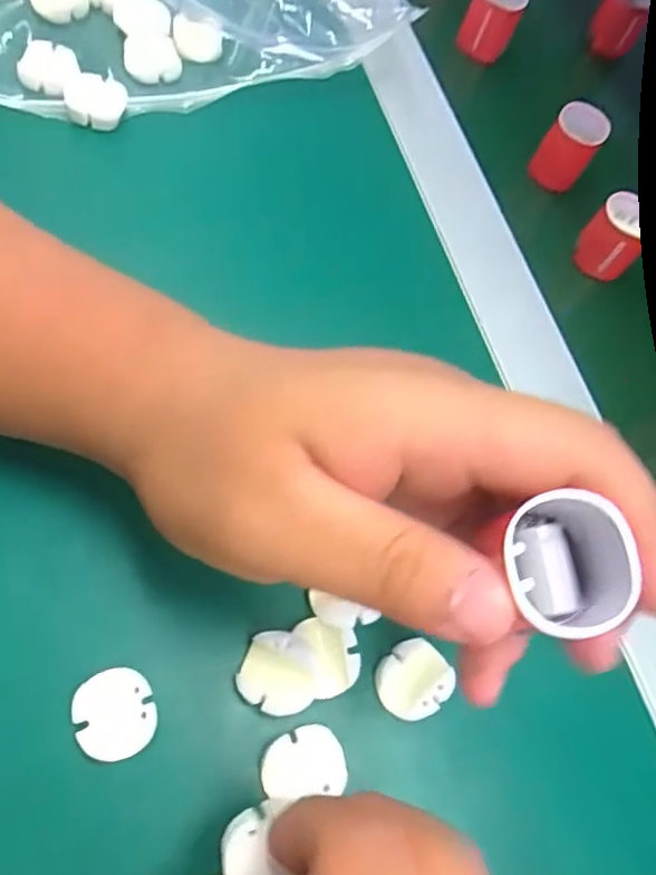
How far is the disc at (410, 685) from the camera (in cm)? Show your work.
Edge pixels: (385, 710), (441, 654)
True size: about 2.8 cm
Size in the image = sqrt((441 - 385)^2 + (710 - 654)^2) = 79 px
Focal length: about 680 px
Distance = focal length * true size / size in the image = 680 * 2.8 / 79 = 24.1 cm
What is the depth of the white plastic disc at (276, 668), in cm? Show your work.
Edge pixels: (276, 630), (276, 717)
True size: about 3.0 cm
Size in the image = 717 - 630 = 87 px
Distance = focal length * true size / size in the image = 680 * 3.0 / 87 = 23.4 cm
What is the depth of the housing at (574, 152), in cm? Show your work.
Edge pixels: (594, 106), (542, 188)
True size: about 5.4 cm
Size in the image = sqrt((594 - 542)^2 + (188 - 106)^2) = 97 px
Distance = focal length * true size / size in the image = 680 * 5.4 / 97 = 37.9 cm
